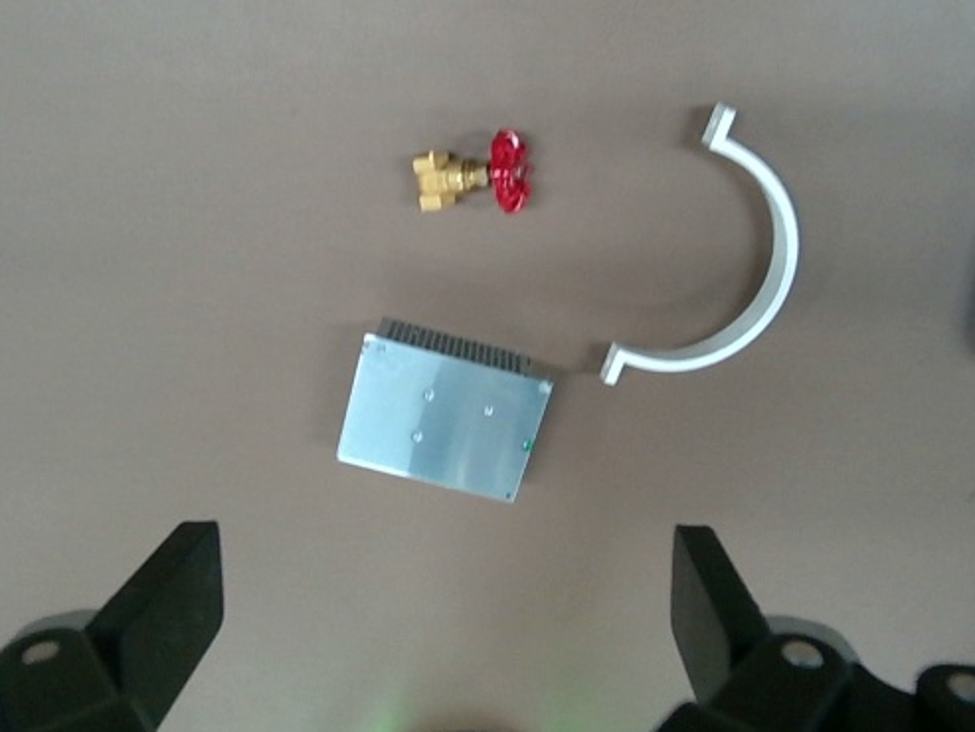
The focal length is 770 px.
Prompt: How far forward along the gripper's pointing direction does the red handwheel at (509, 159) sit relative to the gripper's fingertips? A rough figure will do.
Response: 12 in in the pointing direction.

Prompt: Checking alignment with the white curved bracket at (754, 319): does the arm go left or right?
Response: Hmm, right.

Prompt: The red handwheel at (509, 159): lateral and vertical shift needed to align the TCP? A rough figure will do.
Response: Jog 1 in right and 4 in up.

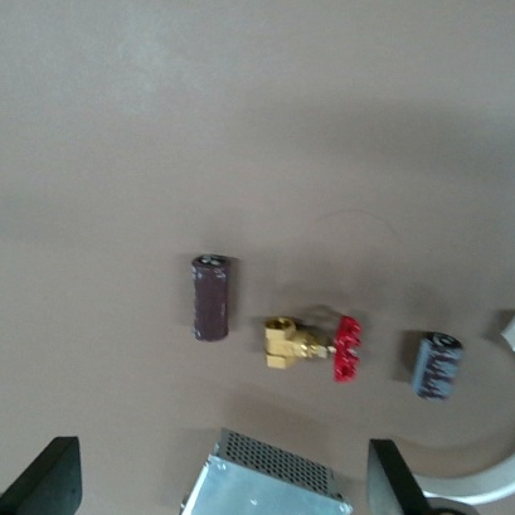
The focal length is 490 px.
Prompt: How far forward along the gripper's pointing direction does the capacitor at (209, 268) sit relative to the gripper's fingertips? A rough figure will do.
Response: 8 in in the pointing direction.

Prompt: Checking alignment with the capacitor at (209, 268): does the arm go left or right?
Response: Hmm, left.

Prompt: The grey metal box at (266, 505): lateral and vertical shift needed to align the TCP? A rough figure will do.
Response: Jog 1 in right and 6 in down.

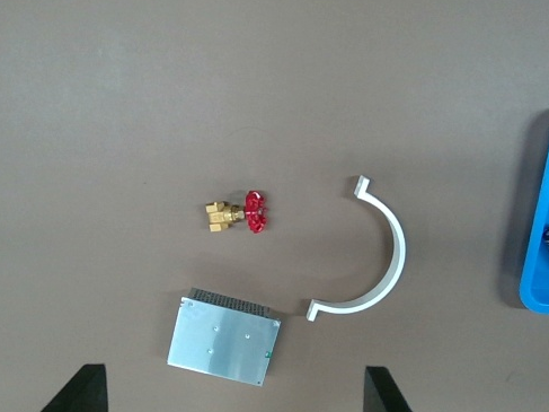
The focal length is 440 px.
Prompt: How far forward along the gripper's pointing direction does the white curved bracket at (386, 285) sit relative to the gripper's fingertips? A rough figure will do.
Response: 16 in in the pointing direction.

Prompt: Checking alignment with the grey box at (226, 335): does the arm go left or right?
Response: Hmm, left.

Prompt: The red handwheel at (255, 209): lateral and vertical shift needed to align the TCP? A rough figure will do.
Response: Jog 0 in right and 2 in up.

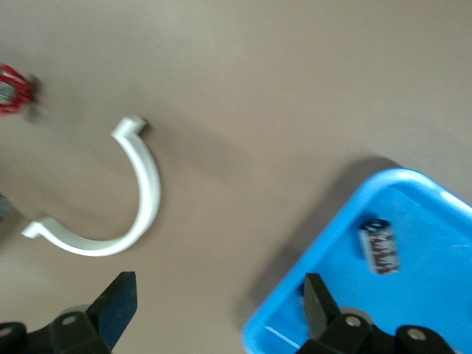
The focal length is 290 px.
Prompt: How far forward along the gripper's pointing direction does the red handwheel at (15, 88) sit relative to the gripper's fingertips? A rough figure will do.
Response: 6 in in the pointing direction.

Prompt: Checking alignment with the red handwheel at (15, 88): does the arm go left or right?
Response: Hmm, left.

